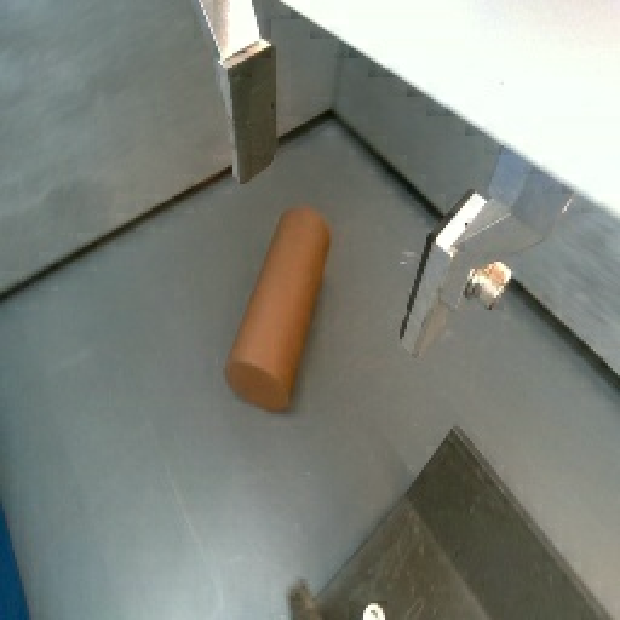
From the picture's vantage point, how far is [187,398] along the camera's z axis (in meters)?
0.241

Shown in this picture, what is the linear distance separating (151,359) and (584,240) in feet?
0.974

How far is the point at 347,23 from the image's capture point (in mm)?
86

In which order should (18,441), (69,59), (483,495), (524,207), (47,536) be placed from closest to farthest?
1. (524,207)
2. (483,495)
3. (47,536)
4. (18,441)
5. (69,59)

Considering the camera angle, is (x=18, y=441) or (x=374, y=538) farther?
(x=18, y=441)

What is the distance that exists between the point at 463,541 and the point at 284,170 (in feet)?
0.857

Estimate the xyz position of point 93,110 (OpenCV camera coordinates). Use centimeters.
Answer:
(-16.0, -11.6, 28.8)

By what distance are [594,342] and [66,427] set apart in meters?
0.338

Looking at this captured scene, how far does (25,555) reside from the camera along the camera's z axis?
19.8cm

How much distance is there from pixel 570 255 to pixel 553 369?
0.196ft

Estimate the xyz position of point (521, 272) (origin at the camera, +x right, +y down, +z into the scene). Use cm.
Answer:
(15.8, -2.2, 27.2)

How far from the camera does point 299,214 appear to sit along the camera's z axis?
263mm

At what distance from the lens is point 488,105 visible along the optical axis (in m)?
0.069

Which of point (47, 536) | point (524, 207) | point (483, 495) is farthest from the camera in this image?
point (47, 536)

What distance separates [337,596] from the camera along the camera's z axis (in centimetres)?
18.4

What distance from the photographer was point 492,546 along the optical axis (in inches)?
7.03

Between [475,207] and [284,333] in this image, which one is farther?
[284,333]

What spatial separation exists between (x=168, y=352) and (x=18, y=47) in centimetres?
19.4

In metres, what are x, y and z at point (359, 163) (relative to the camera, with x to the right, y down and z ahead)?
(0.053, -0.104, 0.353)

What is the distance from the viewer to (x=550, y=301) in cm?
26.0

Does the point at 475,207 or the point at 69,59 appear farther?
the point at 69,59

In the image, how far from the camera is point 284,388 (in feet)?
0.695

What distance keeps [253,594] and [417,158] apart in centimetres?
27.4
